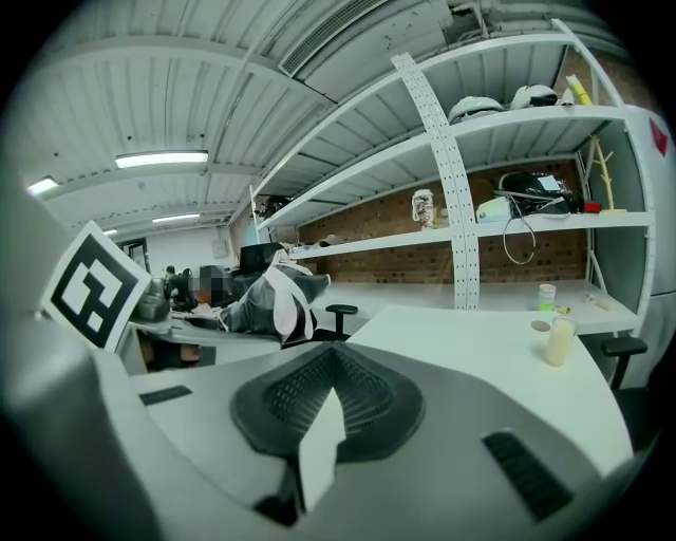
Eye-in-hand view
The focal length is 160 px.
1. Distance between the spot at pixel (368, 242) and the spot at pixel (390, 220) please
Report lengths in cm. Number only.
68.3
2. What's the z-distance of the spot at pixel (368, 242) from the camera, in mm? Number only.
831
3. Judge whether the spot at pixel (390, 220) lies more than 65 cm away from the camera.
Yes
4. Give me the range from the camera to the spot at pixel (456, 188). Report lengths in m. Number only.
0.501
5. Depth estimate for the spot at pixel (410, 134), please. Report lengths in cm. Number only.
99.4
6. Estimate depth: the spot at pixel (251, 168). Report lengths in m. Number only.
2.577
